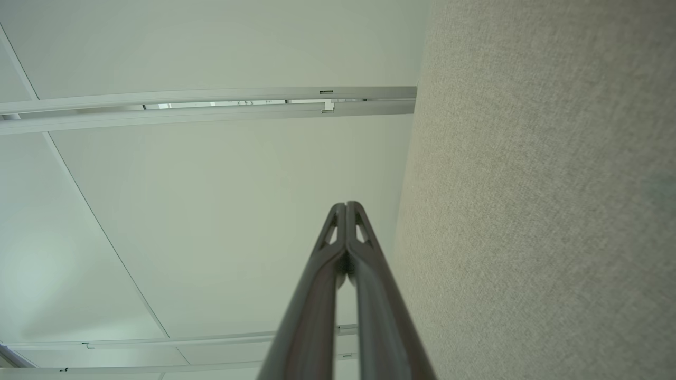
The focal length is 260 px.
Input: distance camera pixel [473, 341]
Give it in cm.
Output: 22.3 centimeters
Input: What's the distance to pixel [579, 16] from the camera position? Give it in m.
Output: 0.121 meters
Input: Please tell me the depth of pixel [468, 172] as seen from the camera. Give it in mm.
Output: 223 millimeters
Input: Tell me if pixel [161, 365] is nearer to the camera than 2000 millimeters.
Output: yes
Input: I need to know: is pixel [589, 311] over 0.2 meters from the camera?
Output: no
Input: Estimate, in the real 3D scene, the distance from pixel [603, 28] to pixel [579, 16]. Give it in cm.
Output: 1.6 centimeters
